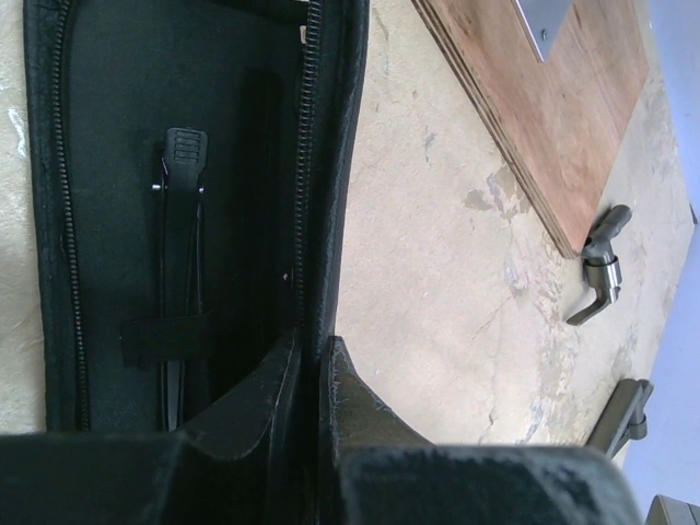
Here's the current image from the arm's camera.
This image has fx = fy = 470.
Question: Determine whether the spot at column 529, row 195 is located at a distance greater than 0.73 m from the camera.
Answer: No

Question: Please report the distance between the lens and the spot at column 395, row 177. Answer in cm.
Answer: Somewhere near 25.8 cm.

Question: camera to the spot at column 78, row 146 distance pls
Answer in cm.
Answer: 15.3 cm, roughly.

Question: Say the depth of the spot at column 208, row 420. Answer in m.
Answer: Approximately 0.079 m.

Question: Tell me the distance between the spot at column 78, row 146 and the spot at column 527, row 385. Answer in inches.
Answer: Looks like 15.1 in.

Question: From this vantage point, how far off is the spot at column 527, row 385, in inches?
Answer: Around 16.1 in.

